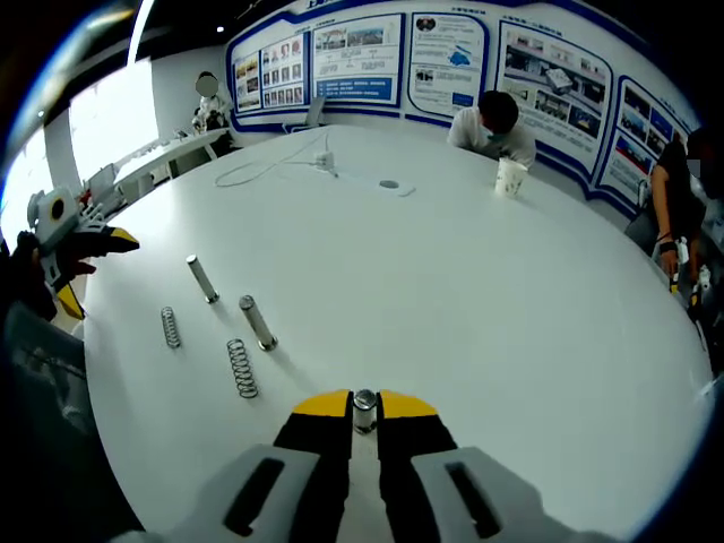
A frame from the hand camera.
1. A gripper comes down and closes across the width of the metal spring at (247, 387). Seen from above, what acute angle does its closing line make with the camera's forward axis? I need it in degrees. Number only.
62
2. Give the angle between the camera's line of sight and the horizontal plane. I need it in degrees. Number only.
43
